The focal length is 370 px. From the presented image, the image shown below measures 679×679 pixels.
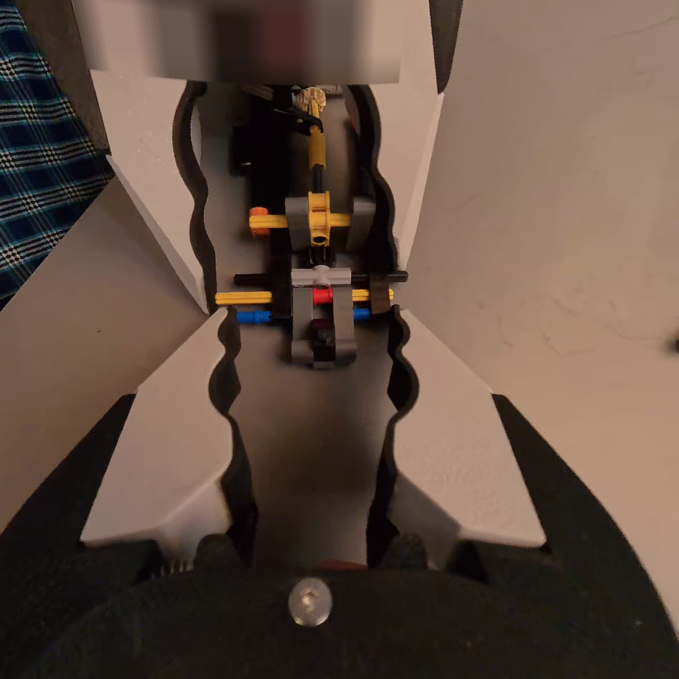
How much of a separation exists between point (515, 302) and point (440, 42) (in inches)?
3.91

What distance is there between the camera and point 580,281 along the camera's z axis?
0.542 feet

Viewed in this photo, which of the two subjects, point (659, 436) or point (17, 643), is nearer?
point (17, 643)

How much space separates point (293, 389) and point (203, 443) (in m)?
0.074

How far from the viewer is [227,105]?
178 millimetres

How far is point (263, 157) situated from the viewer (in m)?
0.164

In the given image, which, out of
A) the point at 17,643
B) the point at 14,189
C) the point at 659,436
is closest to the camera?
the point at 17,643

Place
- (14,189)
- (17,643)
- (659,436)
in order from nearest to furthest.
(17,643)
(659,436)
(14,189)

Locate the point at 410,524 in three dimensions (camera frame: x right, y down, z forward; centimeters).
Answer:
(1.3, 3.6, 7.2)

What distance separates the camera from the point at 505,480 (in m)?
0.072

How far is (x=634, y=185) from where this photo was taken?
0.177 meters

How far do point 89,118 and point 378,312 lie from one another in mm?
109

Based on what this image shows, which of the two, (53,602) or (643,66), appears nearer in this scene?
(53,602)

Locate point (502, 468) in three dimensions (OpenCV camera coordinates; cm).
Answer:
(3.2, 2.5, 7.4)

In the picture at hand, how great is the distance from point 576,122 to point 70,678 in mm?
247

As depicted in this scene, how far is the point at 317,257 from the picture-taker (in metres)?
0.151

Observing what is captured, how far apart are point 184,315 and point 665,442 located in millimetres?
198

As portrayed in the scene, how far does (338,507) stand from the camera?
13.9cm

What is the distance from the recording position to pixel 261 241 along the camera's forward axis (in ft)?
0.534

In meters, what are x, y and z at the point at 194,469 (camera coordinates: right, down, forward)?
(-0.028, 0.025, 0.069)

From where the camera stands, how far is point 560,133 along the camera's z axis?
7.18 inches

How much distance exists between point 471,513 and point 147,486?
0.059 metres
